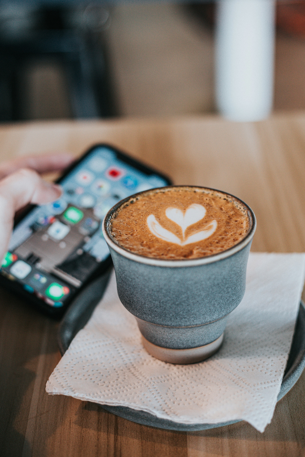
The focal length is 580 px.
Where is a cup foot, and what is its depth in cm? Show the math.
Pixel: (183, 353)
Opposite edges: (148, 352), (218, 348)
Apparent size = √((218 - 148)² + (352 - 348)²) = 70 px
Actual size ≈ 4.3 cm
Depth = focal length · actual size / apparent size = 580 · 4.3 / 70 = 35.6 cm
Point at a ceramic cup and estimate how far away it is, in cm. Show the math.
Pixel: (180, 295)
Opposite edges: (117, 289), (239, 301)
Apparent size = √((239 - 117)² + (301 - 289)²) = 123 px
Actual size ≈ 6.9 cm
Depth = focal length · actual size / apparent size = 580 · 6.9 / 123 = 32.5 cm
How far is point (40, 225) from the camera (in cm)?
47.6
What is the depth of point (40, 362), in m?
0.377
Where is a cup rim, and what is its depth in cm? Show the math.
Pixel: (177, 261)
Opposite edges: (104, 238), (253, 236)
Apparent size = √((253 - 104)² + (238 - 236)²) = 149 px
Actual size ≈ 7.9 cm
Depth = focal length · actual size / apparent size = 580 · 7.9 / 149 = 30.8 cm
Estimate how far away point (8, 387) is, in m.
0.359
